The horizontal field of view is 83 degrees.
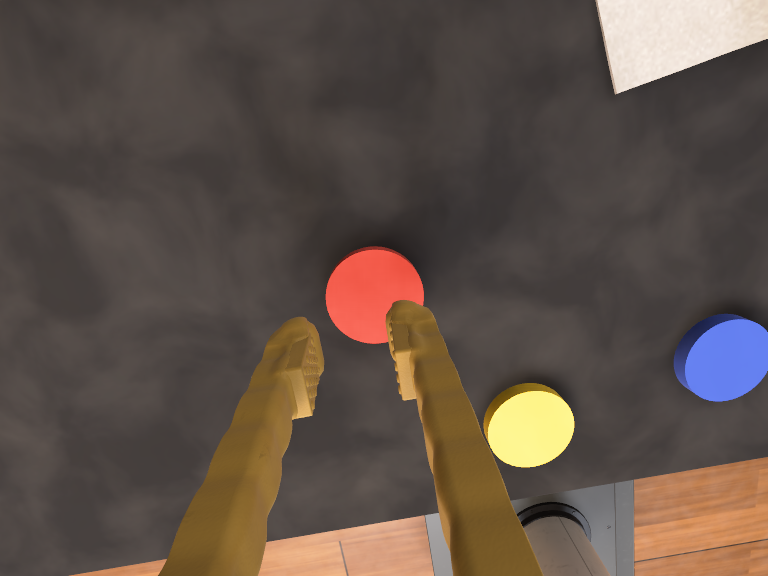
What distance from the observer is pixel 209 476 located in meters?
0.093

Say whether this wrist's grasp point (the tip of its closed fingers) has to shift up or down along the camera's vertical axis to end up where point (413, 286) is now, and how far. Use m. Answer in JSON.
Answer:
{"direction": "up", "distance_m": 0.022}

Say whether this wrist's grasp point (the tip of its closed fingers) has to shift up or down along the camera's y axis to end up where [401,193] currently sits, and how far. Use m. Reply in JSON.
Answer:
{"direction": "up", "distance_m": 0.063}

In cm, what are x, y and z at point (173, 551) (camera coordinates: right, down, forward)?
(-3.7, 4.6, 7.5)

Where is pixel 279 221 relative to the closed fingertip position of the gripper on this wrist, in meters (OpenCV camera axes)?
(-0.034, -0.050, 0.018)

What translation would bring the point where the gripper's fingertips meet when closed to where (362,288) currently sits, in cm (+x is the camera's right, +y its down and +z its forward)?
(0.2, -2.1, 2.0)

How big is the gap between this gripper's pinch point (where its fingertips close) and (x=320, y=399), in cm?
5.9

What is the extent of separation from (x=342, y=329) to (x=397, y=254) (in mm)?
42

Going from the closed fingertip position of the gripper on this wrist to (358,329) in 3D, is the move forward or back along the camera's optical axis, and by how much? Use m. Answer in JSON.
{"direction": "forward", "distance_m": 0.025}

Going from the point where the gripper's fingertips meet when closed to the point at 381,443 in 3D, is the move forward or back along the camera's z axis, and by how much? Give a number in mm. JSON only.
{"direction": "forward", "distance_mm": 52}

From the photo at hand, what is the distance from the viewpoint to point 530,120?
7.23 inches

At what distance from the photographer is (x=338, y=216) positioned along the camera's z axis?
191mm

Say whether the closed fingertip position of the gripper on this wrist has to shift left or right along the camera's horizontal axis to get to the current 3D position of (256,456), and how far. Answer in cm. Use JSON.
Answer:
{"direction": "left", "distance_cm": 1.7}

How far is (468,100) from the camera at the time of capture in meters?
0.180

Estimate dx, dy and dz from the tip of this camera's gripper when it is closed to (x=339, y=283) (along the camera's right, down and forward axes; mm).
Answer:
(-8, -23, 19)

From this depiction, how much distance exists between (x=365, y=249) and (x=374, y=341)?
4.3 cm

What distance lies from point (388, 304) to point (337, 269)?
28mm

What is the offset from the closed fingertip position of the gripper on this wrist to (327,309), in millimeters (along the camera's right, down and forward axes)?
(-14, -11, 22)

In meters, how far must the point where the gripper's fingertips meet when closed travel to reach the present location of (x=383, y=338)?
0.030

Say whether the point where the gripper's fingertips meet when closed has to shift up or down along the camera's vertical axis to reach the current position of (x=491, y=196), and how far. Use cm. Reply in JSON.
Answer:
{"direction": "up", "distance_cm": 6.2}
